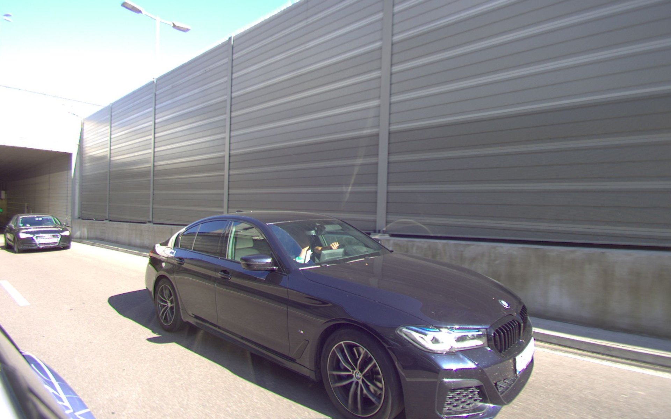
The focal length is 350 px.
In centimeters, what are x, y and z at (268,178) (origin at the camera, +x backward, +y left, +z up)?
(-812, 144, 68)

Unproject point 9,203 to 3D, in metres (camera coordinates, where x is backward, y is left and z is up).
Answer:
(-34.40, 31.65, 0.43)

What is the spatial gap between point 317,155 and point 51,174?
2399 centimetres

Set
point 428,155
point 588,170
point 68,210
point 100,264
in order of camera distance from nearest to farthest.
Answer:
1. point 588,170
2. point 428,155
3. point 100,264
4. point 68,210

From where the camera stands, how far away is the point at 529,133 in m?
4.54

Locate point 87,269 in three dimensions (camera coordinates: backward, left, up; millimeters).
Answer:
(-9247, 6442, -1565)

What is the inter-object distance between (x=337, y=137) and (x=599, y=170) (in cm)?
411

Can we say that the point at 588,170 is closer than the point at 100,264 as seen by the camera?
Yes

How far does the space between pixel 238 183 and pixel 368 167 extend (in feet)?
13.2

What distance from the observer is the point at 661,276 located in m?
3.56

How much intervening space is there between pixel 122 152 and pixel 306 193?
37.1 feet

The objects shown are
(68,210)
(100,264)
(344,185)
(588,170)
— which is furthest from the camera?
(68,210)

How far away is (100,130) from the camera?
55.6 feet

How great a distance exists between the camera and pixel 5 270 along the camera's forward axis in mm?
9166

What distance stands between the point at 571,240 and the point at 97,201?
19.3 meters

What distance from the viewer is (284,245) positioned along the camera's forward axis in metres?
4.81

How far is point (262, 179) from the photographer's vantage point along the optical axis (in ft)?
27.2

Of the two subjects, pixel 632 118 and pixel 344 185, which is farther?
pixel 344 185

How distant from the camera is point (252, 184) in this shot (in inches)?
336

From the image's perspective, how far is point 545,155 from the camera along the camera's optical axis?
4.46m

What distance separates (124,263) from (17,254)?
6.25 meters

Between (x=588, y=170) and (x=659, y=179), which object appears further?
(x=588, y=170)

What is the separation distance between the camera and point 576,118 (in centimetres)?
419
